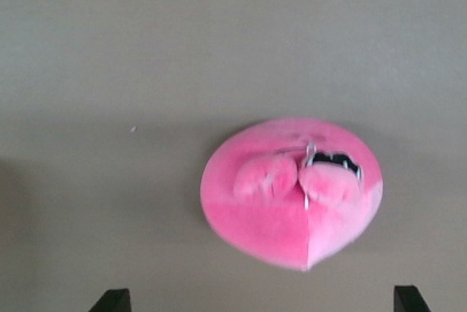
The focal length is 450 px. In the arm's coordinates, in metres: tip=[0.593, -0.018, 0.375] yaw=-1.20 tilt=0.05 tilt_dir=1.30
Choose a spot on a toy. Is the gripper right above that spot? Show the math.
Toy: at (291, 189)
Where the gripper would land: (287, 180)
Error right in the image: about 0.003 m
Error up in the image: about -0.009 m
Image right, in the arm's axes = (cos(yaw), sin(yaw)) = (cos(-1.20), sin(-1.20)) = (0.362, -0.932)
Image up, in the arm's axes = (-sin(yaw), cos(yaw)) = (0.932, 0.362)
Move = error right * image right + error up * image up = 0.003 * (0.362, -0.932) + (-0.009) * (0.932, 0.362) = (-0.007, -0.006) m
Goal = tip + move = (0.593, -0.018) + (-0.007, -0.006) = (0.586, -0.024) m
Distance to move = sqrt((-0.007)^2 + (-0.006)^2) = 0.009 m
Lined up (within 0.02 m)? 0.009 < 0.02, so yes
